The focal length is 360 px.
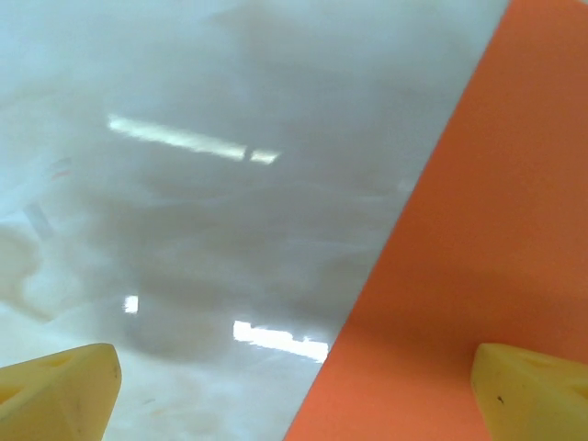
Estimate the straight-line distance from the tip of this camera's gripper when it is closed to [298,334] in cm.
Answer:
0.7

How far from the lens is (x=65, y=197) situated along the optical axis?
95 mm

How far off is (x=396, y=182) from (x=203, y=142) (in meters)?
0.047

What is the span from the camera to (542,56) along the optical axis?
0.076 meters

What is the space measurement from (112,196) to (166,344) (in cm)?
4.4

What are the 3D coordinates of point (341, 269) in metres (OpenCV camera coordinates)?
(0.012, 0.011, 0.092)

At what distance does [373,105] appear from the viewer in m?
0.082

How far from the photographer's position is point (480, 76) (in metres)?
0.078

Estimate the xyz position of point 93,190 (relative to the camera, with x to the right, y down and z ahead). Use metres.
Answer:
(-0.053, -0.009, 0.094)

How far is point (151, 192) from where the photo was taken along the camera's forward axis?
9.2cm

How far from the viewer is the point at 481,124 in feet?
0.264

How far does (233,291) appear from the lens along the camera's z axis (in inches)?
3.78

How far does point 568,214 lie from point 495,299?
0.084 feet

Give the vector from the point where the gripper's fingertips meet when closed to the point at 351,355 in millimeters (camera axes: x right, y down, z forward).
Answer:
(15, 0, 3)

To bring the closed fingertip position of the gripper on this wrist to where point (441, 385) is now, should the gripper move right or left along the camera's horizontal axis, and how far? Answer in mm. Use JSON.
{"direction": "right", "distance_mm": 39}

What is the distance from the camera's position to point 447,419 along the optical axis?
0.320 feet

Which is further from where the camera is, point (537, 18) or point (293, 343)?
point (293, 343)

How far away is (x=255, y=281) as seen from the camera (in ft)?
0.311

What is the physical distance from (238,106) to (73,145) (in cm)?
4.5

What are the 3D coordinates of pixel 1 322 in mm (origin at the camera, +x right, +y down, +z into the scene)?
(-87, 29, 107)

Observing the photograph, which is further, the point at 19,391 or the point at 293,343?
the point at 293,343

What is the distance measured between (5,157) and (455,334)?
0.127 metres

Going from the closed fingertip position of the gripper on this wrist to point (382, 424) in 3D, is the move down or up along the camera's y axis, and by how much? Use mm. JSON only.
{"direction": "down", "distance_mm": 21}

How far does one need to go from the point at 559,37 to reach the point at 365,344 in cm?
8.3
